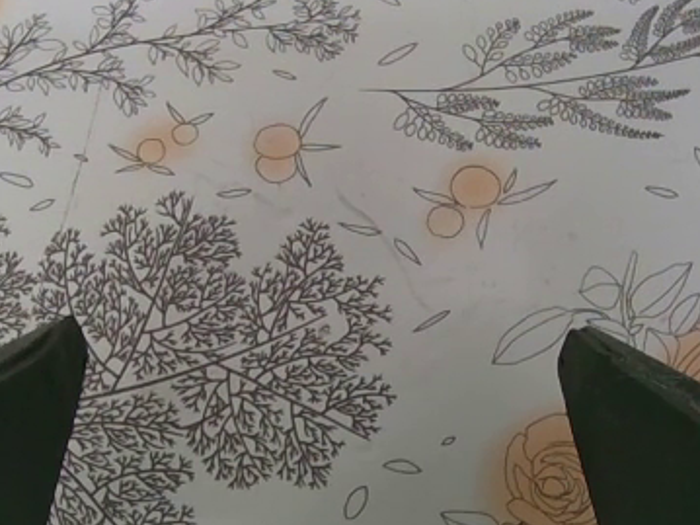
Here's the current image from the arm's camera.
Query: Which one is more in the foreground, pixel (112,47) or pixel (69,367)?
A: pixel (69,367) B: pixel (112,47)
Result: A
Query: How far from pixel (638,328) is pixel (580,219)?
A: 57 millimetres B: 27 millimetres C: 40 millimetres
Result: B
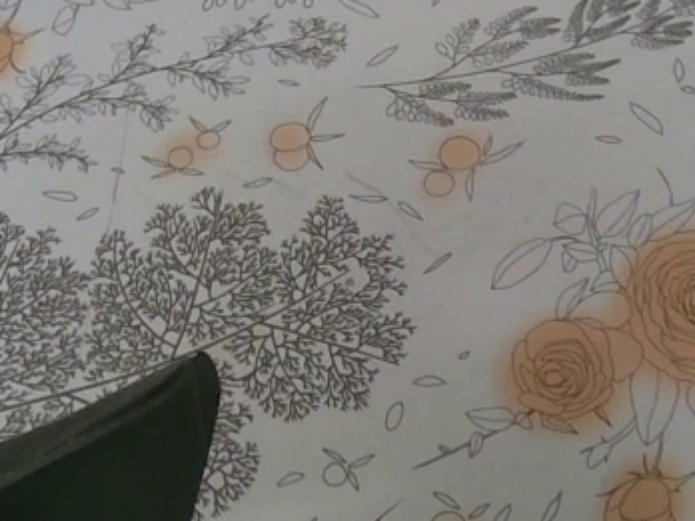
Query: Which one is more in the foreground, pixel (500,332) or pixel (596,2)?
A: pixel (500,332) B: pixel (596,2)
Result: A
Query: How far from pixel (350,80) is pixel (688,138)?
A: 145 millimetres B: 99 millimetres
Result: B
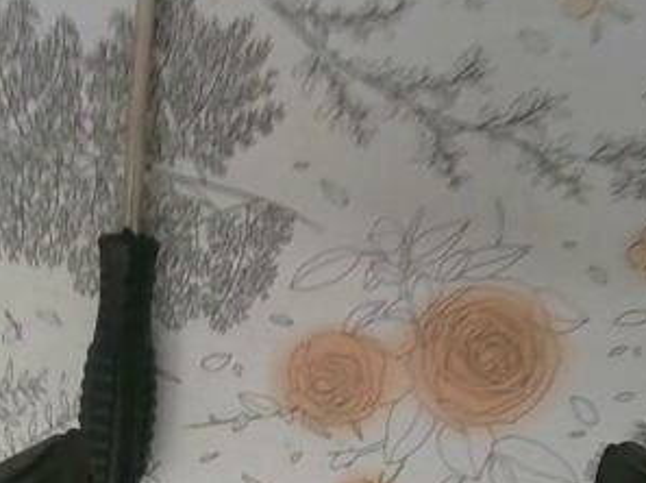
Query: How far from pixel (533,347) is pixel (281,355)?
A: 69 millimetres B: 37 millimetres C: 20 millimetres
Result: A
